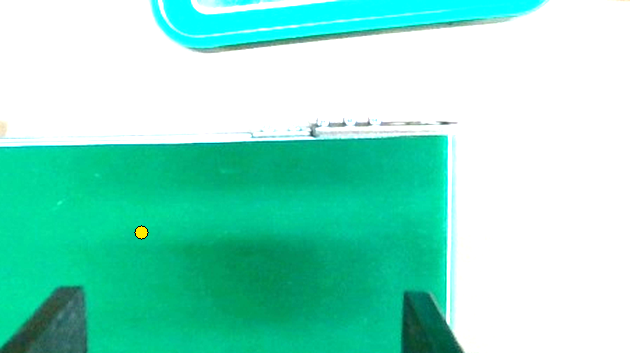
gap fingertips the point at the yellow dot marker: 155 millimetres
